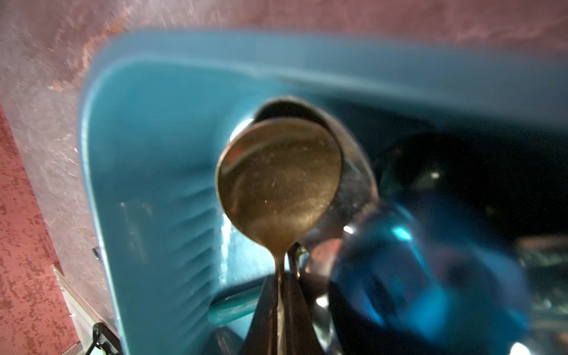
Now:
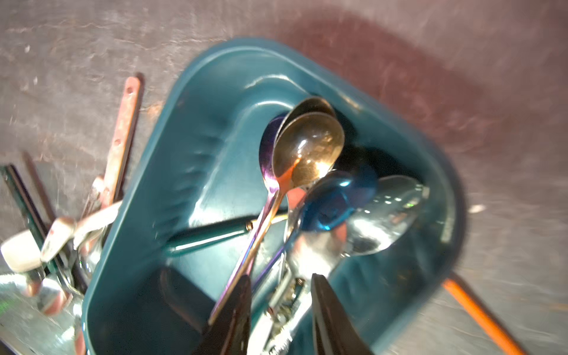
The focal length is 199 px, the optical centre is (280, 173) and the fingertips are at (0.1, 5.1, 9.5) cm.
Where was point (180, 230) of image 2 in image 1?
[218, 292]
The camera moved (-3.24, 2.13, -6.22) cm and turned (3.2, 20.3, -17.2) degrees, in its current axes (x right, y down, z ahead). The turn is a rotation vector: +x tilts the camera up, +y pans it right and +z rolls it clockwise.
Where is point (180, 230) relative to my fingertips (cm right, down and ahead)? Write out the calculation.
Match in image 1: (218, 292)
Lens distortion: small
With the camera's turn undone = (218, 292) rotated by (-3.2, -20.3, 17.2) degrees = (74, 297)
Shift in x = 74 - 180 = -106 px
Pixels from centre = 74 - 280 = -206 px
Depth = (focal length · move right - pixels from centre · move ahead) / shift = (199 · (-3.24) - (-206) · (-6.22)) / (-106) = (-644.76 - 1281.32) / (-106) = -1926.08 / (-106) = 18.2 cm
Right of the camera ≈ -9.2 cm
Down from the camera ≈ 4.8 cm
Offset = (right, down, depth) - fingertips = (-9.2, 4.8, 18.2) - (0.1, 5.1, 9.5) = (-9.3, -0.3, 8.7) cm
If I closed now, would that point be between the fingertips? no
